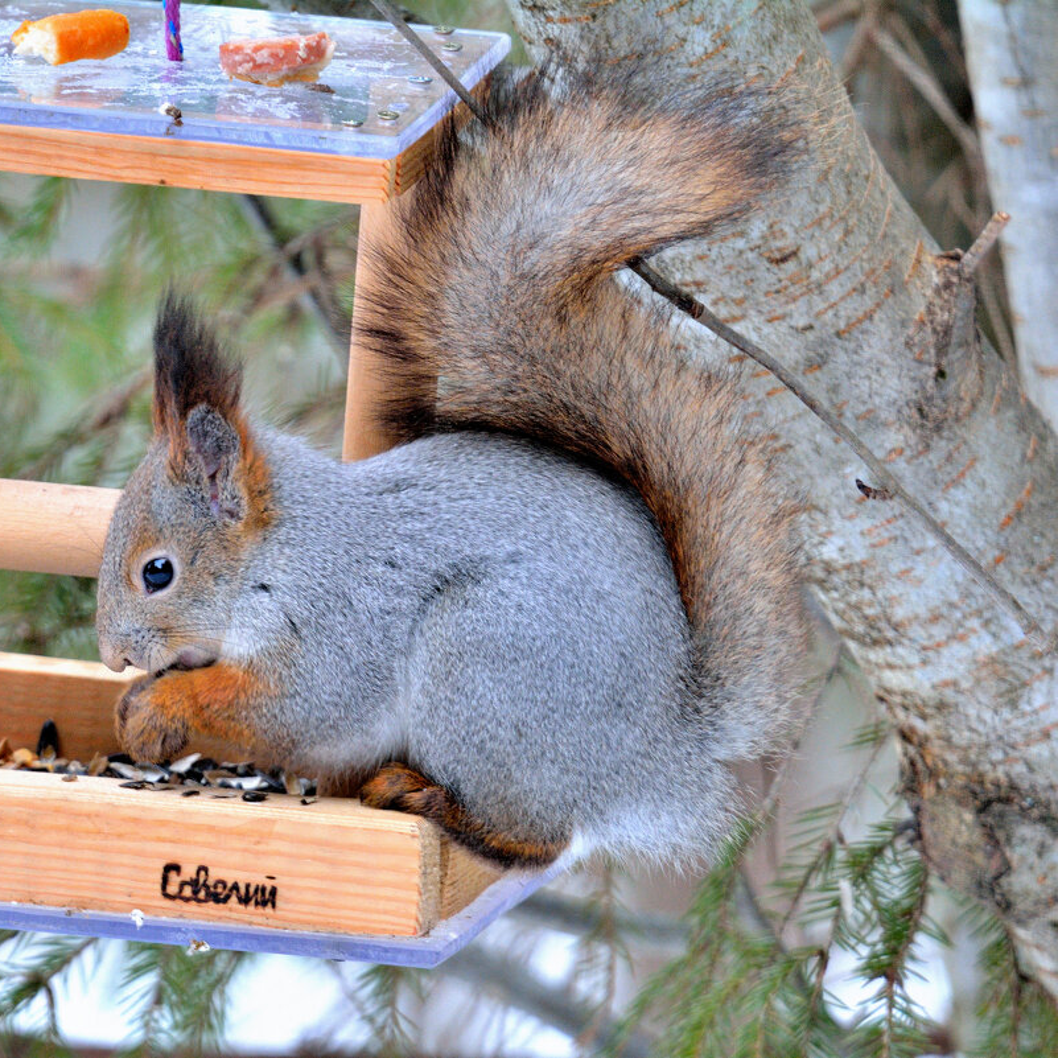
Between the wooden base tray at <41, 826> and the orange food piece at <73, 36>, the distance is 8 inches.
